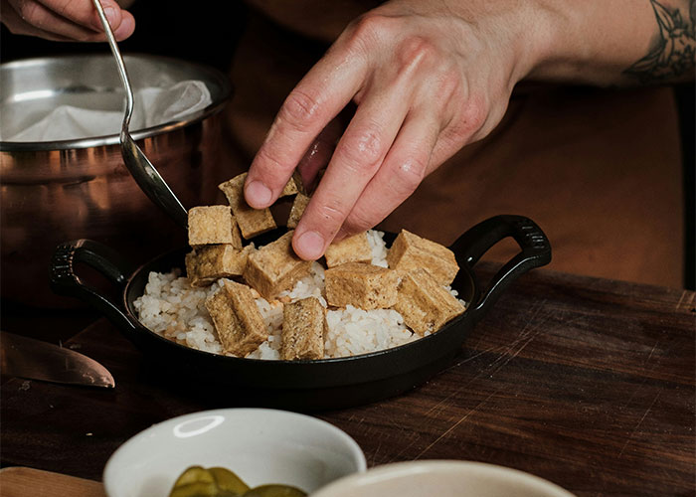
Which is the bigger of the two objects in reality, the black cast iron skillet near x=301, y=375 or the fried tofu cube near x=237, y=318?
Answer: Between the black cast iron skillet near x=301, y=375 and the fried tofu cube near x=237, y=318, the one that would be longer end to end is the black cast iron skillet.
how far is the black cast iron skillet near x=301, y=375 from the fried tofu cube near x=237, y=318 in real life
Answer in inches.
Answer: The fried tofu cube near x=237, y=318 and the black cast iron skillet near x=301, y=375 are 1.9 inches apart.
Estimate the fried tofu cube near x=237, y=318's real width, not how big it looks in the image. Answer in inches.
Answer: For the fried tofu cube near x=237, y=318, the width is 0.9 inches.
